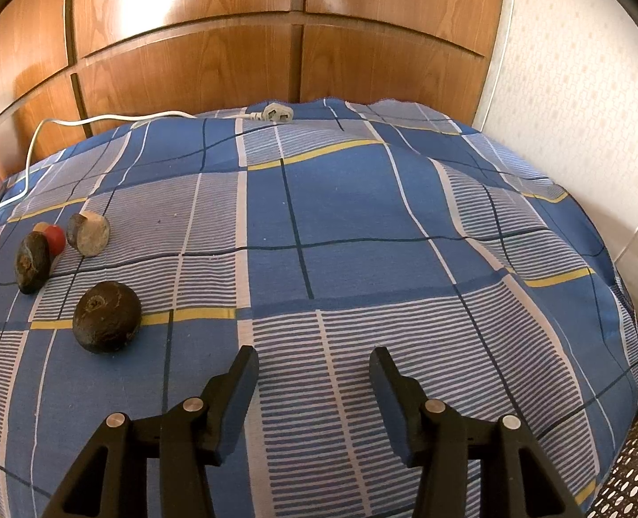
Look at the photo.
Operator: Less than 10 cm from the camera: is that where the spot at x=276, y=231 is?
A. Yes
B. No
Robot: B
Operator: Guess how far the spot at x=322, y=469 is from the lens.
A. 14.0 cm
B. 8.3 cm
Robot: B
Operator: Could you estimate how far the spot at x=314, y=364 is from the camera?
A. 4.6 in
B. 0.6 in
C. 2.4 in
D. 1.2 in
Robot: A
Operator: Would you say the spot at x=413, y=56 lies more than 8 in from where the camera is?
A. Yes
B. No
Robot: A
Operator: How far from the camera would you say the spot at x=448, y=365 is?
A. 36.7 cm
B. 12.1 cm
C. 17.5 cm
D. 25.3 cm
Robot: B
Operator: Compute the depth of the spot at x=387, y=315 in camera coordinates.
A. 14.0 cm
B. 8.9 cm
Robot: A
